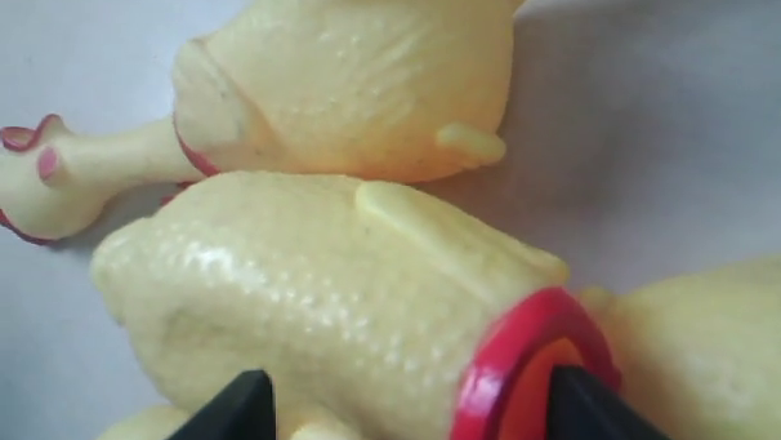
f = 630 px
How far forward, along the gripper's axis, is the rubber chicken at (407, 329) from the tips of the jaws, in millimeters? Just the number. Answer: 10
